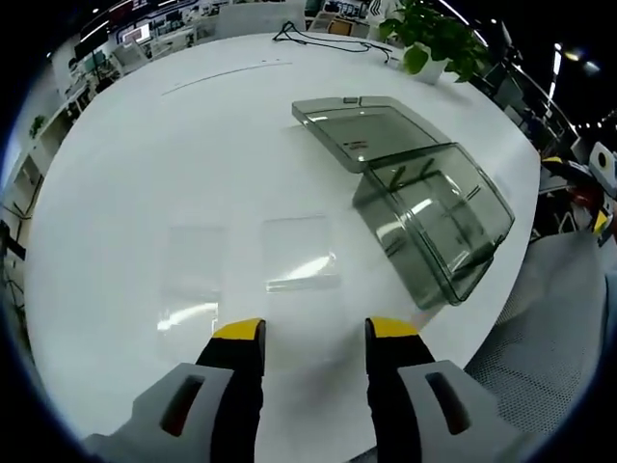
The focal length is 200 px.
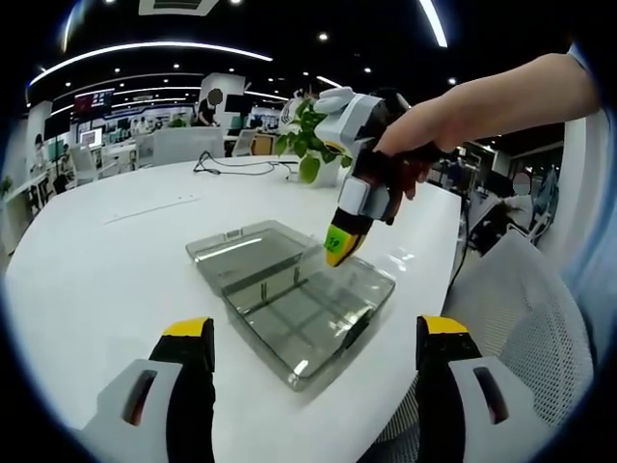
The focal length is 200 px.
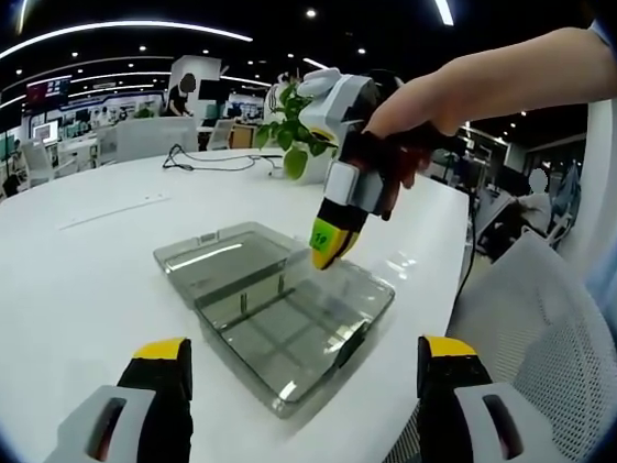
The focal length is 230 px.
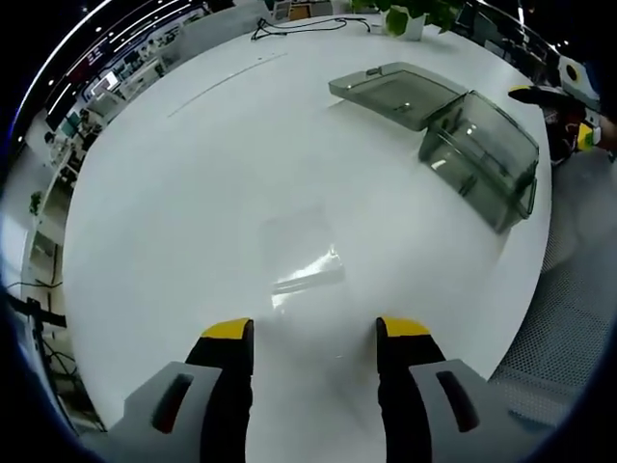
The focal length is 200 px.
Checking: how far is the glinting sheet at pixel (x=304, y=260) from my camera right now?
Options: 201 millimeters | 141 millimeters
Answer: 141 millimeters
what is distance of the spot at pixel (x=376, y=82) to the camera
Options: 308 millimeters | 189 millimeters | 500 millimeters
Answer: 189 millimeters
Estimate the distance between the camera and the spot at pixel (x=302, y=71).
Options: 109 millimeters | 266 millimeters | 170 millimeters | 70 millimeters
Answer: 266 millimeters
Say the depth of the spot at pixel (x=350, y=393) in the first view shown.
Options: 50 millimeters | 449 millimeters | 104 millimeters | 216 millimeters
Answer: 104 millimeters
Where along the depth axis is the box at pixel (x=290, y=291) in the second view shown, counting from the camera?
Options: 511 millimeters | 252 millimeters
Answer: 252 millimeters
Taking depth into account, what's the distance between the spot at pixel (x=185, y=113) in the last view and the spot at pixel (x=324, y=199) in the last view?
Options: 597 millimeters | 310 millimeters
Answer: 310 millimeters
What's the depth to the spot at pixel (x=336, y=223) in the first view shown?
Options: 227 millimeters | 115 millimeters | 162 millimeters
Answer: 162 millimeters
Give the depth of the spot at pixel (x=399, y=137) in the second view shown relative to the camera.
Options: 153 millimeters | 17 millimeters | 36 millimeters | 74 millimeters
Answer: 153 millimeters
